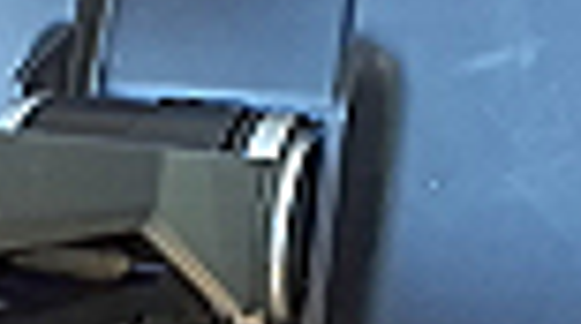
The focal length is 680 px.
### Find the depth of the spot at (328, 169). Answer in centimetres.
36.6

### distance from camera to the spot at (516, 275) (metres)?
0.374

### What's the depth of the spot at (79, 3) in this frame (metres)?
0.476

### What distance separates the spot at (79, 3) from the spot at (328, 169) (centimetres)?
23.1

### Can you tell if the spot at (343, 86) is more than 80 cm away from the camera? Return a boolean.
False

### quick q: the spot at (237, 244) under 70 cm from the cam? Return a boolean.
True

